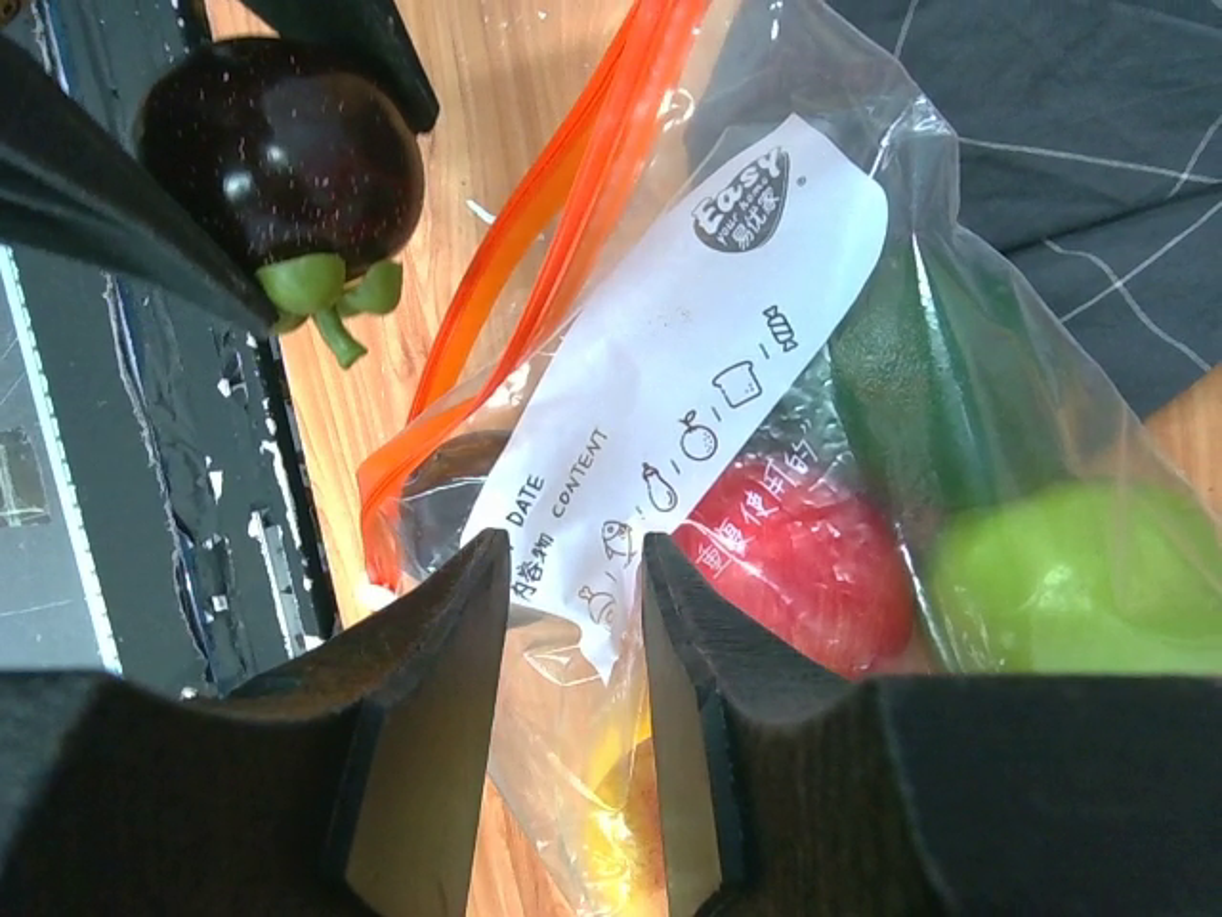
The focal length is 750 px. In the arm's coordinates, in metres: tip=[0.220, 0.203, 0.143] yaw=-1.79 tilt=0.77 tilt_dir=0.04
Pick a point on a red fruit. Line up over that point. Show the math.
Red fruit: pixel (791, 545)
Spot straight below the gripper: (614, 515)
Offset right in the image ≈ 0.043 m
Offset up in the image ≈ -0.006 m
Image right, in the arm's axes = (cos(yaw), sin(yaw)) = (cos(-1.79), sin(-1.79)) = (-0.217, -0.976)
Image up, in the arm's axes = (-sin(yaw), cos(yaw)) = (0.976, -0.217)
Move = offset right × image right + offset up × image up = 0.043 × (-0.217, -0.976) + (-0.006) × (0.976, -0.217) = (-0.015, -0.041) m
Target = tip + move = (0.220, 0.203) + (-0.015, -0.041) = (0.205, 0.162) m
Distance to move = √((-0.015)² + (-0.041)²) = 0.044 m
Lined up already (within 0.02 m)? 0.044 ≥ 0.02, so no
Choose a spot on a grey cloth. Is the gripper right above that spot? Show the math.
Grey cloth: pixel (1083, 104)
Spot straight below the gripper: (614, 515)
Offset right in the image ≈ 0.117 m
Offset up in the image ≈ 0.108 m
Image right, in the arm's axes = (cos(yaw), sin(yaw)) = (cos(-1.79), sin(-1.79)) = (-0.217, -0.976)
Image up, in the arm's axes = (-sin(yaw), cos(yaw)) = (0.976, -0.217)
Move = offset right × image right + offset up × image up = 0.117 × (-0.217, -0.976) + 0.108 × (0.976, -0.217) = (0.080, -0.138) m
Target = tip + move = (0.220, 0.203) + (0.080, -0.138) = (0.300, 0.065) m
Distance to move = √(0.080² + (-0.138)²) = 0.160 m
Lined up (within 0.02 m)? 0.160 ≥ 0.02, so no
